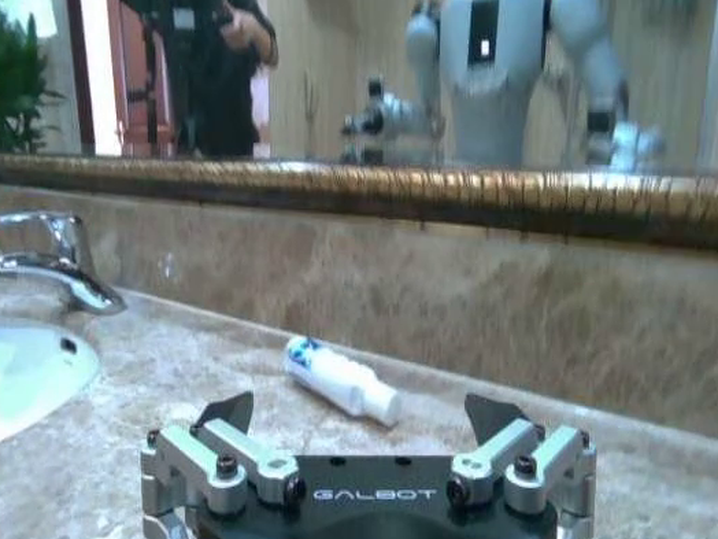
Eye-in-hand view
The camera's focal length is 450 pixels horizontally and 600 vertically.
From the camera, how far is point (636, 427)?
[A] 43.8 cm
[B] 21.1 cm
[A]
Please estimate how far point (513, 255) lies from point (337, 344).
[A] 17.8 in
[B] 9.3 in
[B]
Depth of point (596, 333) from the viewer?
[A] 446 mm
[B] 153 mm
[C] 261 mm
[A]
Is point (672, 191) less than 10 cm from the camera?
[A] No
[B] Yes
[A]
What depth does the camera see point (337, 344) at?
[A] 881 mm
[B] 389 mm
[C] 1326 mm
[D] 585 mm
[D]
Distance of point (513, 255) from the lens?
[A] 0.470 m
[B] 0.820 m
[A]
